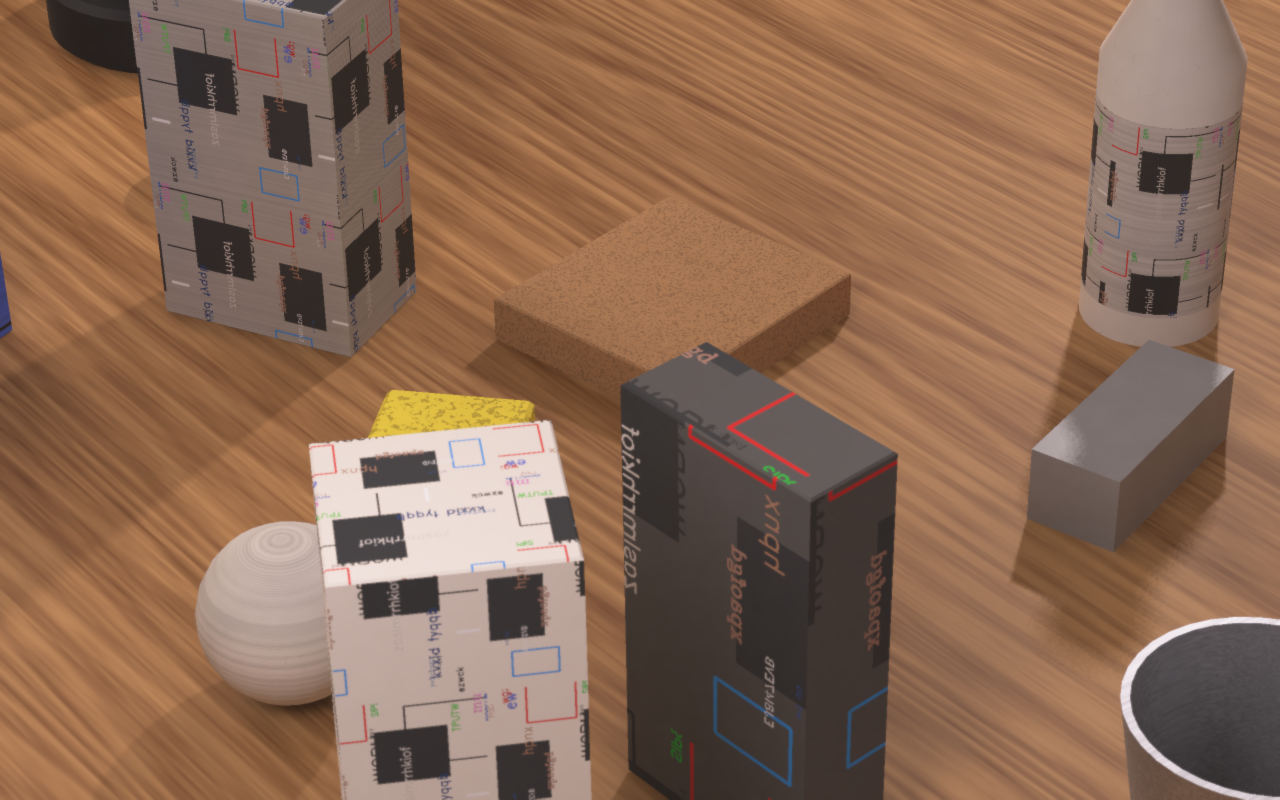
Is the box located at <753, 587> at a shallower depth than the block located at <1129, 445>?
yes

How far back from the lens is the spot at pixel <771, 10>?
1550 mm

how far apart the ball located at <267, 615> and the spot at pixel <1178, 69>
439 mm

